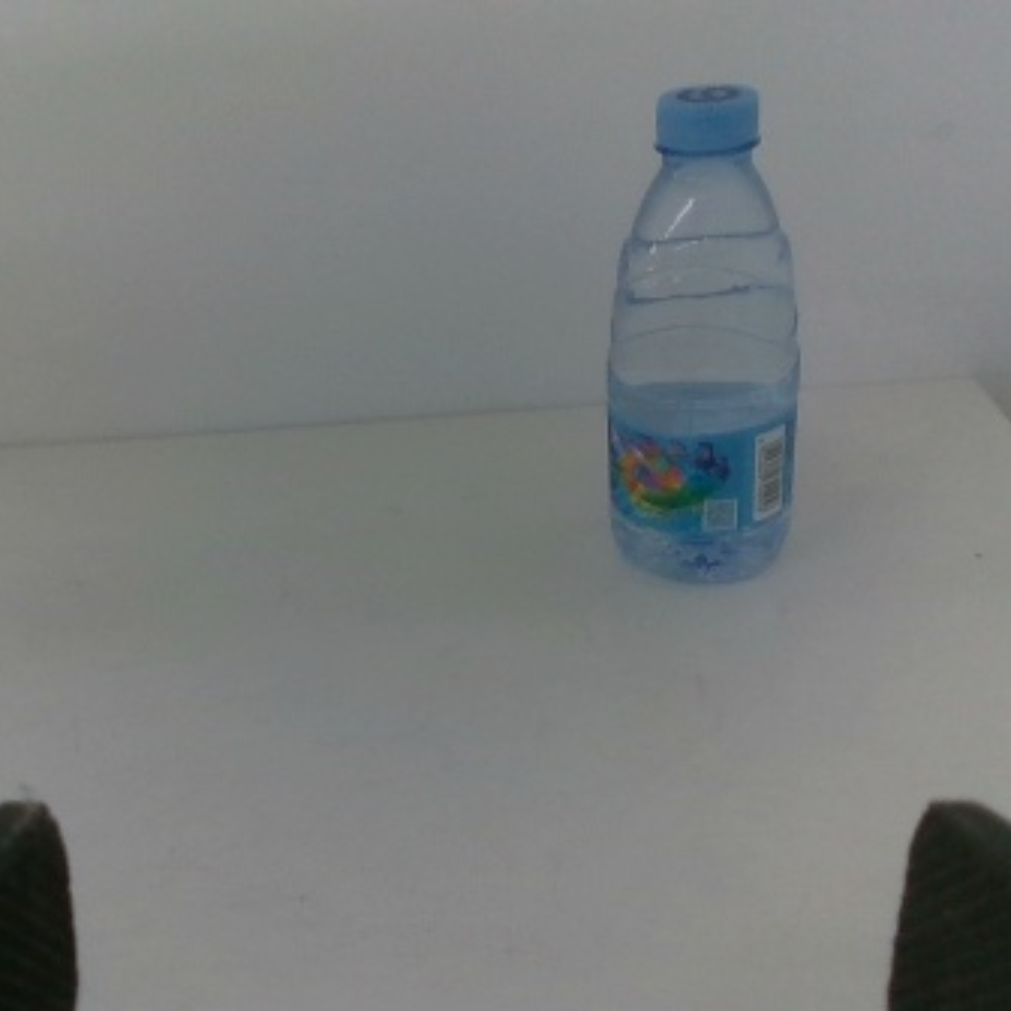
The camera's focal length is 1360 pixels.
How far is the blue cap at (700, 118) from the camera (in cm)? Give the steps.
True size: about 3.1 cm
Endpoints: (657, 118), (756, 118)
Size in pixels = 756 - 657 = 99 px
Depth = focal length * true size / size in pixels = 1360 * 3.1 / 99 = 42.6 cm
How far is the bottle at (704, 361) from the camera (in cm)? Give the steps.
True size: about 16.4 cm
Endpoints: (704, 88), (704, 579)
Size in pixels = 579 - 88 = 491 px
Depth = focal length * true size / size in pixels = 1360 * 16.4 / 491 = 45.4 cm
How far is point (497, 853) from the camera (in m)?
0.373
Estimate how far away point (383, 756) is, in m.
0.416
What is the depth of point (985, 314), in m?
0.608
